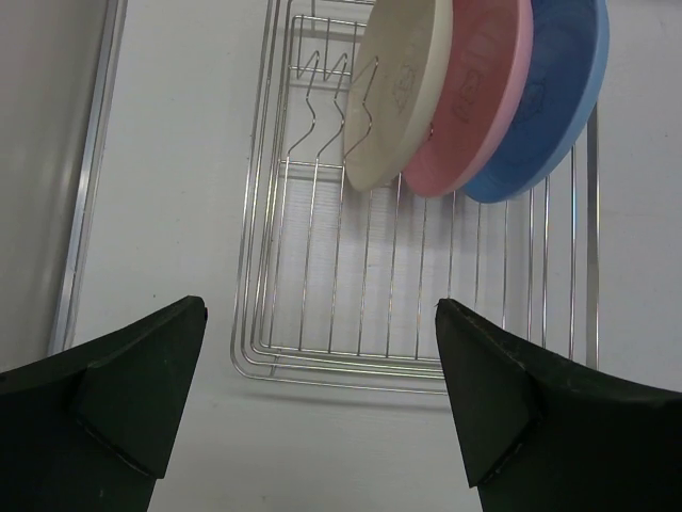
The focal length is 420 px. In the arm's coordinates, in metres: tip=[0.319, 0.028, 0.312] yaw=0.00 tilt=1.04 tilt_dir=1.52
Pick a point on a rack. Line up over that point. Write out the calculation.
Rack: pixel (346, 271)
Going straight down, the gripper lands at: (306, 319)
Error right in the image ≈ 0.042 m
Error up in the image ≈ 0.051 m
Image right, in the arm's axes = (cos(yaw), sin(yaw)) = (cos(0.00), sin(0.00)) = (1.000, 0.000)
Image up, in the arm's axes = (-sin(yaw), cos(yaw)) = (0.000, 1.000)
Move = error right × image right + error up × image up = 0.042 × (1.000, 0.000) + 0.051 × (0.000, 1.000) = (0.042, 0.051) m
Goal = tip + move = (0.319, 0.028) + (0.042, 0.051) = (0.361, 0.079) m
Distance to move = √(0.042² + 0.051²) = 0.066 m
Lined up before the move (within 0.02 m)? 0.066 ≥ 0.02, so no
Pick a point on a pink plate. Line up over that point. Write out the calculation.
Pink plate: pixel (491, 52)
Going straight down, the gripper lands at: (306, 319)
Error right in the image ≈ 0.132 m
Error up in the image ≈ 0.193 m
Image right, in the arm's axes = (cos(yaw), sin(yaw)) = (cos(0.00), sin(0.00)) = (1.000, 0.000)
Image up, in the arm's axes = (-sin(yaw), cos(yaw)) = (0.000, 1.000)
Move = error right × image right + error up × image up = 0.132 × (1.000, 0.000) + 0.193 × (0.000, 1.000) = (0.132, 0.193) m
Goal = tip + move = (0.319, 0.028) + (0.132, 0.193) = (0.451, 0.221) m
Distance to move = √(0.132² + 0.193²) = 0.234 m
Lined up before the move (within 0.02 m)? 0.234 ≥ 0.02, so no
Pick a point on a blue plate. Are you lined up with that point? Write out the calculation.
Blue plate: pixel (569, 58)
Going straight down, the gripper lands at: (306, 319)
Error right in the image ≈ 0.194 m
Error up in the image ≈ 0.193 m
Image right, in the arm's axes = (cos(yaw), sin(yaw)) = (cos(0.00), sin(0.00)) = (1.000, 0.000)
Image up, in the arm's axes = (-sin(yaw), cos(yaw)) = (0.000, 1.000)
Move = error right × image right + error up × image up = 0.194 × (1.000, 0.000) + 0.193 × (0.000, 1.000) = (0.194, 0.193) m
Goal = tip + move = (0.319, 0.028) + (0.194, 0.193) = (0.513, 0.221) m
Distance to move = √(0.194² + 0.193²) = 0.274 m
Lined up (within 0.02 m)? 0.274 ≥ 0.02, so no
